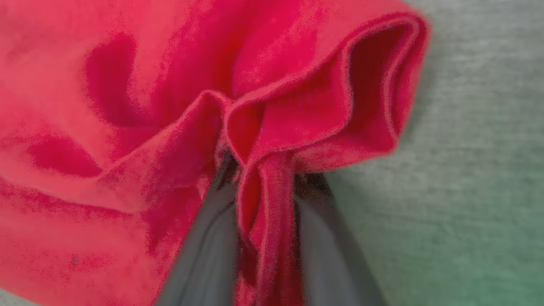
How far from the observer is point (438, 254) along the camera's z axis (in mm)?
88

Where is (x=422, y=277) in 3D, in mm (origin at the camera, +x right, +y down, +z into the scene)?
(37, 31, 90)

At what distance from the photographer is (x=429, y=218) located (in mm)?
88

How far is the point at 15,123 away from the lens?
138mm

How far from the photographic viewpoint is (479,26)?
0.073 m

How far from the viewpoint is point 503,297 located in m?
0.084

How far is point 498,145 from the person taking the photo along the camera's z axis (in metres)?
0.078

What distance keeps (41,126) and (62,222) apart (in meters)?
0.038

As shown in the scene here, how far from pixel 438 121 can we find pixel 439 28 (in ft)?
0.070

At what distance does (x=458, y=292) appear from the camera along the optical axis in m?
0.087

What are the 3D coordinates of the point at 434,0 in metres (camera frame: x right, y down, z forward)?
(0.037, -0.035, 0.076)

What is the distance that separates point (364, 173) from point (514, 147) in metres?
0.033

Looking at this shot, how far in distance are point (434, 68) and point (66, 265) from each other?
0.145 metres

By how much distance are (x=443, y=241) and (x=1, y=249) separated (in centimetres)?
17.5

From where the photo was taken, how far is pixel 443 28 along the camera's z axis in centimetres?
7.6

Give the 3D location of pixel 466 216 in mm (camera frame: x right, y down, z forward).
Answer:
(45, 15, 84)

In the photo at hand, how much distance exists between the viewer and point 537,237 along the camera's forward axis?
0.257 feet

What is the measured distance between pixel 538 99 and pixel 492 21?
1.9 cm
